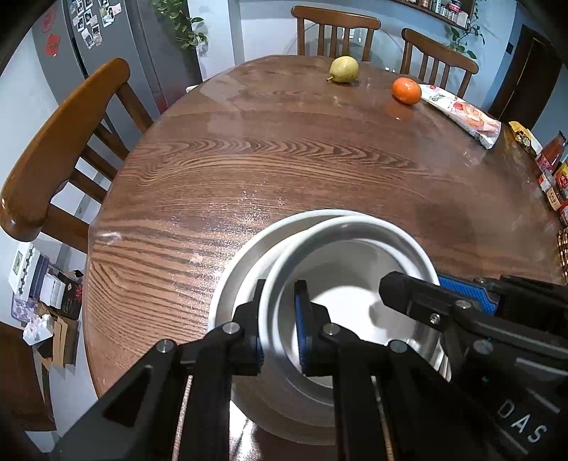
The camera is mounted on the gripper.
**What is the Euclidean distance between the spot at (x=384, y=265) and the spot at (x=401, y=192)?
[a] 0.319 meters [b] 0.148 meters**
b

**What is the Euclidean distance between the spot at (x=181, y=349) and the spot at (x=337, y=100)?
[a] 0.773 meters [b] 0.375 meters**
b

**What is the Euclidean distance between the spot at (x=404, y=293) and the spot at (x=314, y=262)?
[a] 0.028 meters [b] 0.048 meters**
b

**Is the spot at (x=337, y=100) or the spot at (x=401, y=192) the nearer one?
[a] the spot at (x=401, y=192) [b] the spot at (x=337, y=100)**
a

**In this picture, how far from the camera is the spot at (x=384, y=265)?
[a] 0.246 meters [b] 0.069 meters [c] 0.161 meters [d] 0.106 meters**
d

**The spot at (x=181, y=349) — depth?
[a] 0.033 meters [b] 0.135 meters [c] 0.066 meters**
c

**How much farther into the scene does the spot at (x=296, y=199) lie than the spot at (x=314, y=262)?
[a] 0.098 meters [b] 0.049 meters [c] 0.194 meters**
a

